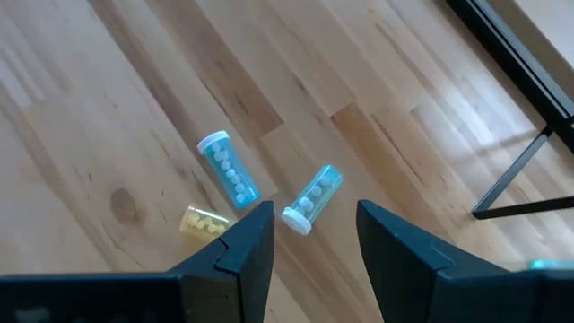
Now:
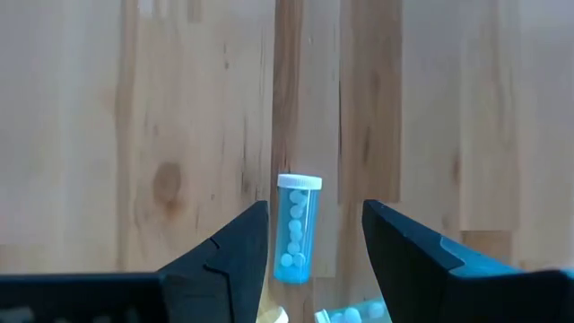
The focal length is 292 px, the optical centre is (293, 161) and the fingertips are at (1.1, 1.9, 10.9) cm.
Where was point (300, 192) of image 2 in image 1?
[219, 151]
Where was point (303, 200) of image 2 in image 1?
[224, 154]
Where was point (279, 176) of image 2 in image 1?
[197, 148]
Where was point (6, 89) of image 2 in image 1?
out of view
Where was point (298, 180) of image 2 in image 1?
[211, 140]
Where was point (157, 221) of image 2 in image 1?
[135, 236]
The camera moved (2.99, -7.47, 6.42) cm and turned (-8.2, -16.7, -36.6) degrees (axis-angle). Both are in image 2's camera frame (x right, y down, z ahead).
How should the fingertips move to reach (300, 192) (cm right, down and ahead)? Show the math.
Same point in image 1: (219, 151)
Lens distortion: small
Without the rotation = (219, 151) rotated by (8.2, 16.7, 36.6) degrees = (333, 96)
Shift in y = 96 - 192 = -96 px
Pixels from centre = 96 - 161 = -65 px
Depth = (focal length × move down - pixels from centre × move ahead) / shift = (292 × (-7.47) - (-65) × 6.42) / (-96) = (-2181.24 - (-417.3)) / (-96) = -1763.94 / (-96) = 18.4 cm
Right of the camera = (x - centre x) × depth / focal length = (300 - 293) × 18.4 / 292 = 0.4 cm
Down from the camera = (y - centre y) × depth / focal length = (192 - 161) × 18.4 / 292 = 2.0 cm
Offset = (right, down, depth) - fingertips = (0.4, 2.0, 18.4) - (1.1, 1.9, 10.9) = (-0.7, 0.1, 7.5) cm
Would the fingertips close on that exact spot? no
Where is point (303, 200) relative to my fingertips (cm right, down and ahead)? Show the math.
Same point in image 1: (224, 154)
Lens distortion: small
Without the rotation = (224, 154) rotated by (8.2, 16.7, 36.6) degrees = (335, 101)
Shift in y = 101 - 200 = -99 px
Pixels from centre = 101 - 161 = -60 px
Depth = (focal length × move down - pixels from centre × move ahead) / shift = (292 × (-7.47) - (-60) × 6.42) / (-99) = (-2181.24 - (-385.2)) / (-99) = -1796.04 / (-99) = 18.1 cm
Right of the camera = (x - centre x) × depth / focal length = (303 - 293) × 18.1 / 292 = 0.6 cm
Down from the camera = (y - centre y) × depth / focal length = (200 - 161) × 18.1 / 292 = 2.4 cm
Offset = (right, down, depth) - fingertips = (0.6, 2.4, 18.1) - (1.1, 1.9, 10.9) = (-0.5, 0.5, 7.2) cm
Would the fingertips close on that exact spot? no
